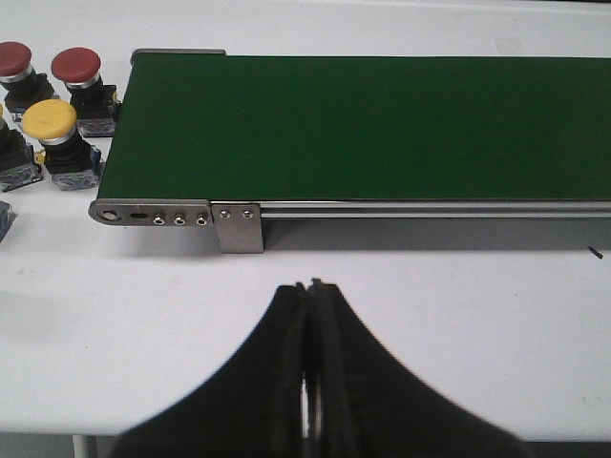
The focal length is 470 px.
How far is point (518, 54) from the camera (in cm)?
52.1
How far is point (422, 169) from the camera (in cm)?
33.8
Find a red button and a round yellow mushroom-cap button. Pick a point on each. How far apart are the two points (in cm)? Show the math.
Red button: at (74, 64), depth ≈ 37.9 cm
Round yellow mushroom-cap button: at (50, 119), depth ≈ 34.6 cm
Gap across the image ≈ 5.1 cm
Depth gap = 37.9 - 34.6 = 3.3 cm
Distance = sqrt(gap across the image^2 + depth gap^2) = sqrt(5.1^2 + 3.3^2) = 6.1 cm
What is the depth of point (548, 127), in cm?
36.4
